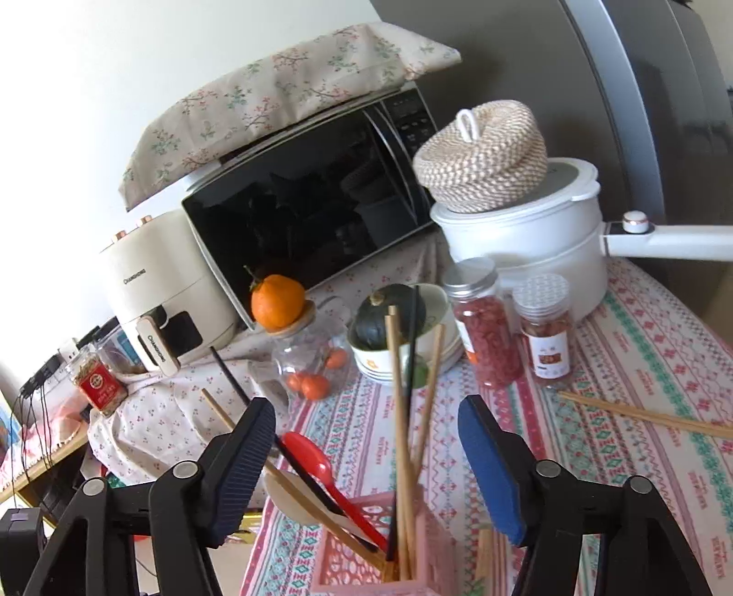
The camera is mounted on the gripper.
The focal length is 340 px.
How wide is the orange from the gripper's point of view? Answer in centimetres. Tell me briefly.
Maybe 8.5 cm.
which of the dark green squash and the woven basket does the camera see from farther away
Tell me briefly.
The farther one is the dark green squash.
When you look at this picture and think about how far things are from the camera, which would you say is nearer, the white pot or the orange? Tell me briefly.
The white pot is nearer the lens.
